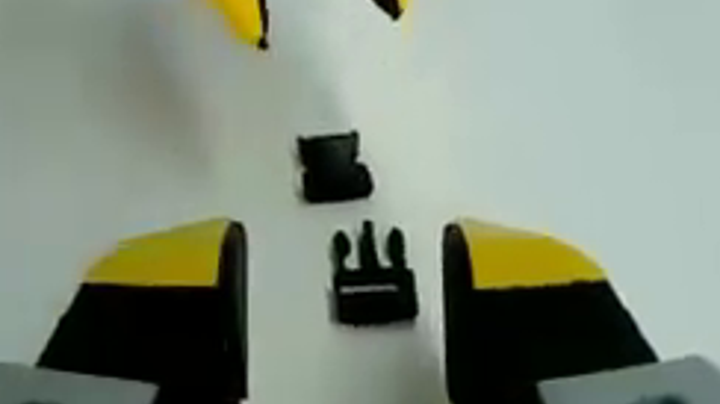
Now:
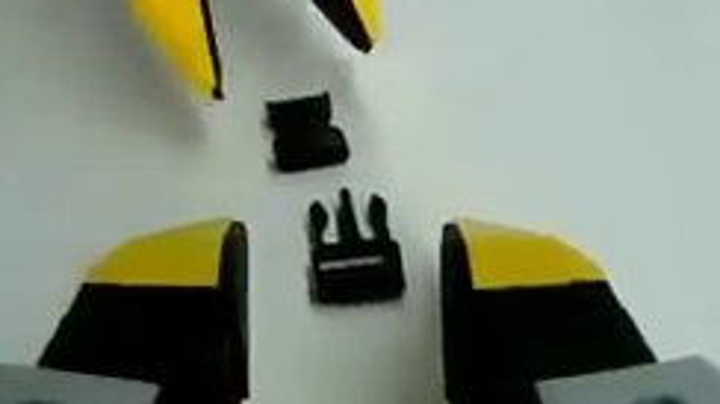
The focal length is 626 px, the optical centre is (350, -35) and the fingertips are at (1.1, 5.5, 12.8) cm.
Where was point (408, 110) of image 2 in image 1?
[428, 128]
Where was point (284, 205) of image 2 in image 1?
[308, 233]
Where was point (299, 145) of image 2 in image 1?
[326, 179]
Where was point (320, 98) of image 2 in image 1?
[348, 136]
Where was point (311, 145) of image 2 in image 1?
[338, 179]
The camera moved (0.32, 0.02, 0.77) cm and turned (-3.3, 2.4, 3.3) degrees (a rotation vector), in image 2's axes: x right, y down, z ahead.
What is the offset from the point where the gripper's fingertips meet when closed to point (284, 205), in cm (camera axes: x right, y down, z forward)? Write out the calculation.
Same point in image 1: (308, 233)
Lens distortion: too large to triangulate
Depth ≈ 15.4 cm
Right of the camera ≈ -1.7 cm
Down from the camera ≈ 6.3 cm
From the fingertips = (right, down, depth) − fingertips = (-1.7, 6.3, 15.4) − (1.1, 5.5, 12.8) = (-2.8, 0.8, 2.6) cm
Between the fingers? no
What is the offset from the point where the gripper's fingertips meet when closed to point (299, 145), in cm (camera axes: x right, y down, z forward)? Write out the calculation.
Same point in image 1: (326, 179)
Lens distortion: too large to triangulate
Depth ≈ 16.5 cm
Right of the camera ≈ -1.4 cm
Down from the camera ≈ 4.9 cm
From the fingertips = (right, down, depth) − fingertips = (-1.4, 4.9, 16.5) − (1.1, 5.5, 12.8) = (-2.5, -0.6, 3.7) cm
Between the fingers? no
